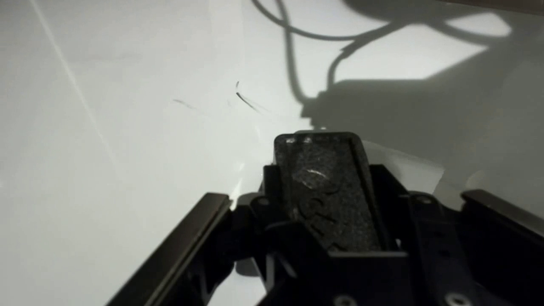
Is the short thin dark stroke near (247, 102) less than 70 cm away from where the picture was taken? yes
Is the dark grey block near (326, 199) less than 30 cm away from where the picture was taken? yes
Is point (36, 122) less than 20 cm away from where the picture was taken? no
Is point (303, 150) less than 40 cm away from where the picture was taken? yes
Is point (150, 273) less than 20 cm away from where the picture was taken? yes
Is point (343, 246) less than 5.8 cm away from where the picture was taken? no
